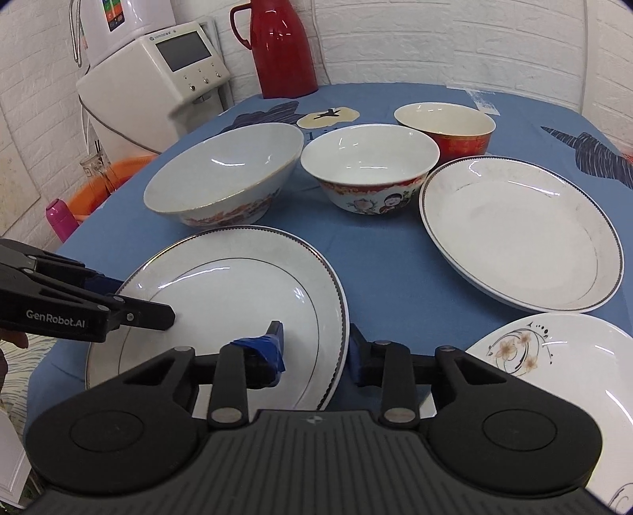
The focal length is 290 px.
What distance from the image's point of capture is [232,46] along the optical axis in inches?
25.22

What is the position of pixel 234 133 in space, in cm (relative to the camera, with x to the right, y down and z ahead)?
(-9.0, -13.7, 29.9)

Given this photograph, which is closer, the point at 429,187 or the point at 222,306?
the point at 222,306

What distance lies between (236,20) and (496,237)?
0.794 meters

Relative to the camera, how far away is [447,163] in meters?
0.228

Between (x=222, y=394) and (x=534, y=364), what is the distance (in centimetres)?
15.0

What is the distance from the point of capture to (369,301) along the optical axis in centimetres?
18.5

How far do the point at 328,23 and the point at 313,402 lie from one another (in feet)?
2.452

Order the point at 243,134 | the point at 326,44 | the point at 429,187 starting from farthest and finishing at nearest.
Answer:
the point at 326,44
the point at 243,134
the point at 429,187

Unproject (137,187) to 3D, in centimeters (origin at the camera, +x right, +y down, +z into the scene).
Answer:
(-28.7, -11.1, 40.2)

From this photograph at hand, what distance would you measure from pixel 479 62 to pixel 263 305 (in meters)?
0.688

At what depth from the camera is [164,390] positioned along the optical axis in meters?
0.062

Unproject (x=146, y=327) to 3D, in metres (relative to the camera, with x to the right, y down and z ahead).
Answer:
(-0.110, 0.045, 0.166)

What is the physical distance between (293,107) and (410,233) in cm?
43.2

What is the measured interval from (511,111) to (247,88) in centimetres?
67.6

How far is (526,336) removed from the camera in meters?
0.118

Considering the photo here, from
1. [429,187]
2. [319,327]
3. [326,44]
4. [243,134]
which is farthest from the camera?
[326,44]

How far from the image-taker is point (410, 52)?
533 millimetres

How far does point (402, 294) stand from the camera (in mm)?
183

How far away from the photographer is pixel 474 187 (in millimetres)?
229

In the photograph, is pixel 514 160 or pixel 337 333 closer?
pixel 337 333

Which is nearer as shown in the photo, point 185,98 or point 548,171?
point 548,171

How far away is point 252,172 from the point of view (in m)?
0.291
